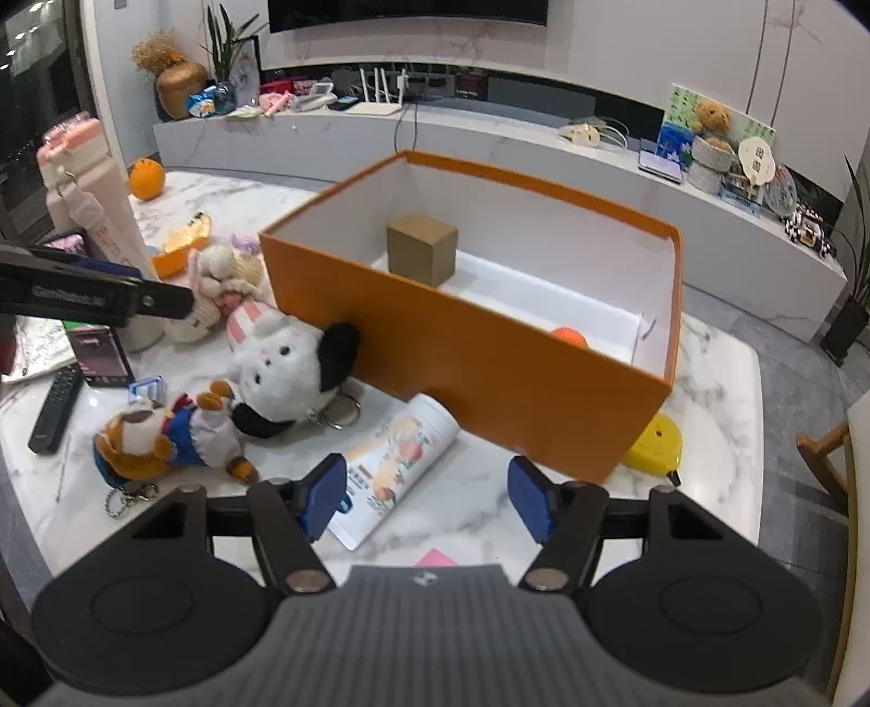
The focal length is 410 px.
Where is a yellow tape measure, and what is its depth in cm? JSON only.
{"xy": [656, 441], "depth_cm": 26.9}
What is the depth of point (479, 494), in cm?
25.7
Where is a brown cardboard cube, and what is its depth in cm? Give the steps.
Pixel: (422, 248)
Edge pixels: (386, 237), (455, 260)
Size in pixels = √((455 - 386)² + (260 - 237)²) = 73 px
Actual size ≈ 7.4 cm
Depth = focal length × actual size / size in pixels = 410 × 7.4 / 73 = 41.6 cm
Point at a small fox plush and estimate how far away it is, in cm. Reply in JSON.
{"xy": [163, 438], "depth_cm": 21.9}
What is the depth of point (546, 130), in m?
1.226
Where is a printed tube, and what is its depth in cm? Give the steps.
Pixel: (400, 454)
Edge pixels: (358, 445), (409, 490)
Size in pixels = √((409 - 358)² + (490 - 445)²) = 68 px
Actual size ≈ 4.5 cm
Depth = focal length × actual size / size in pixels = 410 × 4.5 / 68 = 27.1 cm
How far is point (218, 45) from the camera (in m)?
1.422
